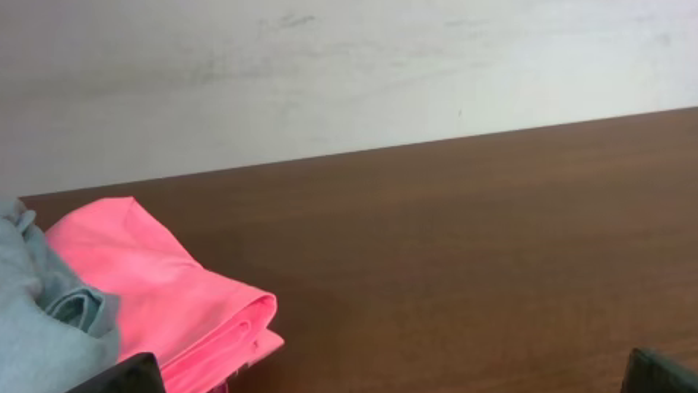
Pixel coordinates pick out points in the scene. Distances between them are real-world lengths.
From the spot at (333, 390) to the spot at (558, 162) it is 37.0 cm.
From the spot at (21, 323) to the spot at (384, 203) it is 35.0 cm.
From the spot at (527, 346) to the spot at (358, 35) it is 40.4 cm.
The spot at (381, 8) has a depth from the camera of 55.0 cm.
Of the spot at (333, 390) and the spot at (21, 323), the lower depth value goes to the spot at (21, 323).
